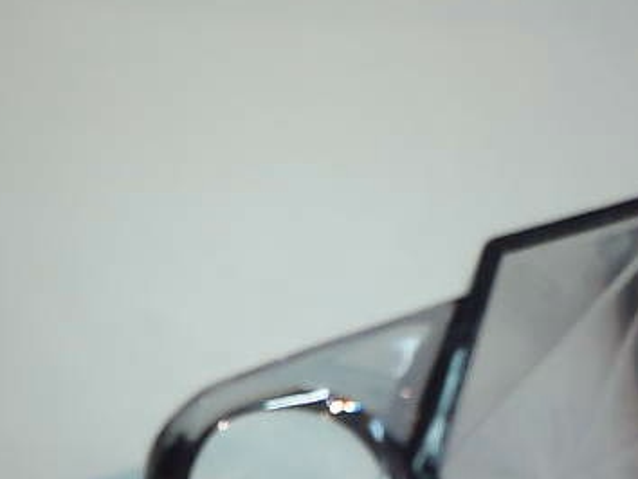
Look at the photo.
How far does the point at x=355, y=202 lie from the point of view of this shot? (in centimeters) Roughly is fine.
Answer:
Estimated at 27 centimeters.
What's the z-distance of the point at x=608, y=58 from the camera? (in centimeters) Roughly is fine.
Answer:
Around 34 centimeters.
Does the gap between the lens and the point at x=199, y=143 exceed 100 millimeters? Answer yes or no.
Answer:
yes
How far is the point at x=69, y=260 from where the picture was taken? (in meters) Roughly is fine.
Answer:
The point at x=69, y=260 sits about 0.24 meters away.
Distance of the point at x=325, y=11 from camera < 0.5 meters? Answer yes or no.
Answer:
yes
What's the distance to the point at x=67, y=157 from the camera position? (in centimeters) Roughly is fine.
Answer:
The depth is 27 centimeters.
